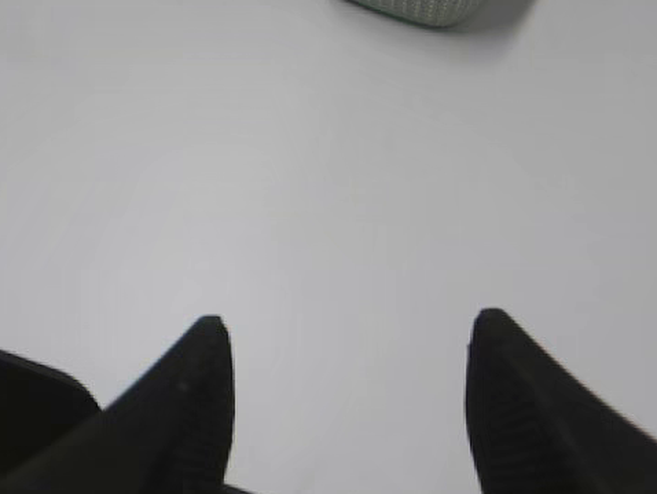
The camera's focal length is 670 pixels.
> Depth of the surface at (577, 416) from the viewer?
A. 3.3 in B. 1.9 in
A
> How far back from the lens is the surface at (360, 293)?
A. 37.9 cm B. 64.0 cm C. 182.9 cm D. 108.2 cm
A
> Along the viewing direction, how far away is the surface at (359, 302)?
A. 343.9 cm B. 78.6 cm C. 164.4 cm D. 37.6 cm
D
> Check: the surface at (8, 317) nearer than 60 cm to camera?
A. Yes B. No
A
